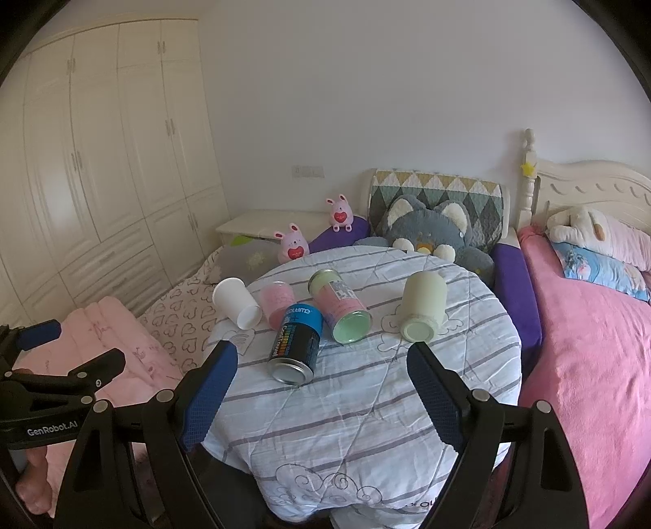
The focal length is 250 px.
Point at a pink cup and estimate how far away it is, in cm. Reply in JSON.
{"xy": [276, 303], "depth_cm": 41.0}
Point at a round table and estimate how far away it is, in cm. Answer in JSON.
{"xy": [366, 407], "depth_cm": 28.7}
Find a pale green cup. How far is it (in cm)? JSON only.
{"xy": [421, 311], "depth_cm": 34.0}
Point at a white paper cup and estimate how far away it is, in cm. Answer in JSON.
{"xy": [237, 303], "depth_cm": 42.0}
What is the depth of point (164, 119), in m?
1.36
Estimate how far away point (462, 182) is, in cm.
99.1
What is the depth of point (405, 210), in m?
1.03
